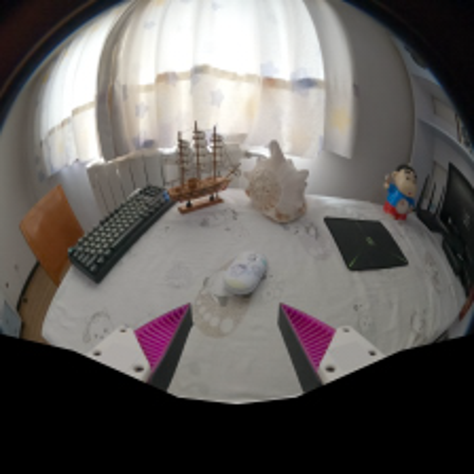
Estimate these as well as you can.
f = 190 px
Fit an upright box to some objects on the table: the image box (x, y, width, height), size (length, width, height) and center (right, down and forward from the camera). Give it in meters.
1. white computer mouse: [224, 252, 43, 42], [0.090, 0.059, 0.026], [0.016, 0.065, 0.321] m

